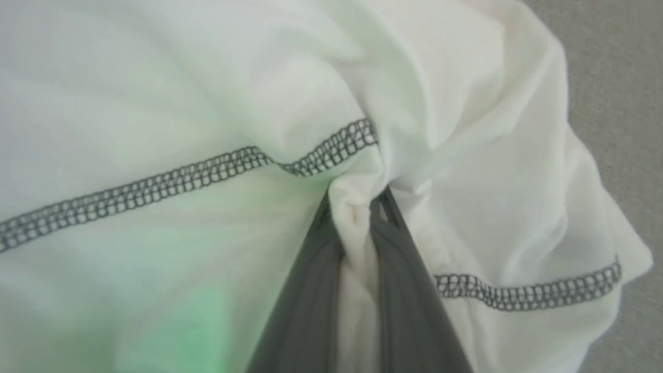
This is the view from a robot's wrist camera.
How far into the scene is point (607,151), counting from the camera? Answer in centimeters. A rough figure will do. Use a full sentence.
Point (607,151) sits 14 centimeters from the camera.
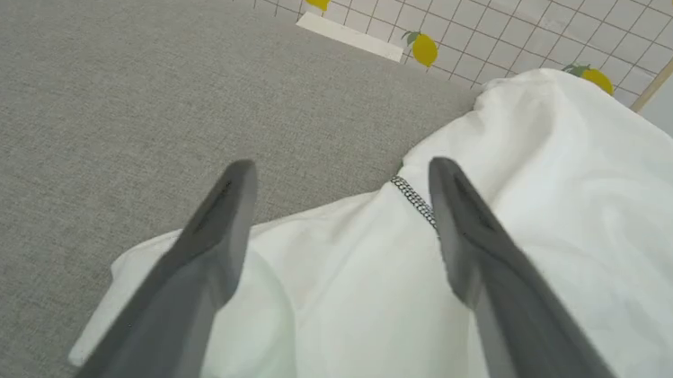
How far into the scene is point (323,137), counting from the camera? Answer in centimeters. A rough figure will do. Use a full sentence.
Point (323,137) sits 28 centimeters from the camera.
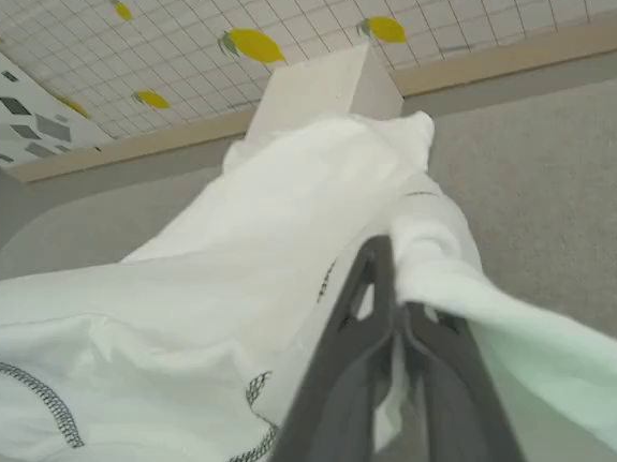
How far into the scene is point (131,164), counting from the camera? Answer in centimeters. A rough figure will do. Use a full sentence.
Point (131,164) sits 150 centimeters from the camera.
